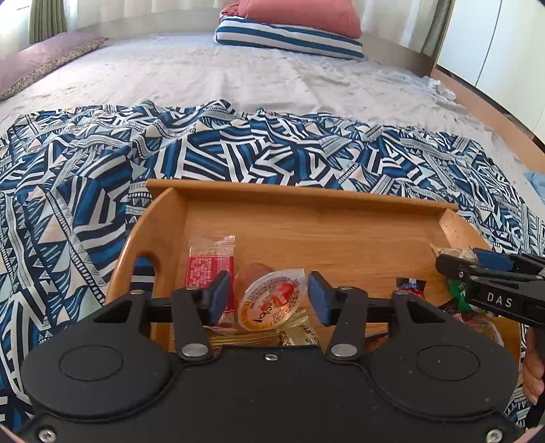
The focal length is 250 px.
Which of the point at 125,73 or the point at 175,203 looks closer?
the point at 175,203

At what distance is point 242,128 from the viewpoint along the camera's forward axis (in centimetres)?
34.8

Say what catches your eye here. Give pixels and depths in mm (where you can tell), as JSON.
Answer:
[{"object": "red packet", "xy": [211, 269]}, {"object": "round sealed jelly cup", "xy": [270, 303], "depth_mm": 138}, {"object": "patterned blue-and-white blanket", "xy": [102, 190], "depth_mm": 211}, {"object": "bed", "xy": [238, 78], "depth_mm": 529}, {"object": "wooden tray", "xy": [324, 232], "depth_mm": 236}, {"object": "gold packet", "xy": [258, 337], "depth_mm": 144}]

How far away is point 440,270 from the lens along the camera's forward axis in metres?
0.20

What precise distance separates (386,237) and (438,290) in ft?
0.26

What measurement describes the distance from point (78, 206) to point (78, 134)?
0.21 meters

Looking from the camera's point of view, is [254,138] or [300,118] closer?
[254,138]

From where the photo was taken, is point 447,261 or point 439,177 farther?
point 439,177

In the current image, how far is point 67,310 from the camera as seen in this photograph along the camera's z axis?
0.14m

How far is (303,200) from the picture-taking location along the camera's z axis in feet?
0.81

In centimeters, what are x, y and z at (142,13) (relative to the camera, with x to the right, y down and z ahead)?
(-68.1, -106.7, 89.7)

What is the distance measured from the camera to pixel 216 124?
34.6 centimetres

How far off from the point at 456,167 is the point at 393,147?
0.15m

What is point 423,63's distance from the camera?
1.23 meters

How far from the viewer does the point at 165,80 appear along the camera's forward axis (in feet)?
1.61

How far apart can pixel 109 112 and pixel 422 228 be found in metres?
0.51

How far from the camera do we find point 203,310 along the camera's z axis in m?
0.09

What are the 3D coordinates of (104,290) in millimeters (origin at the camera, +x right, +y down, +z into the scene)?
(-129, 59, 160)
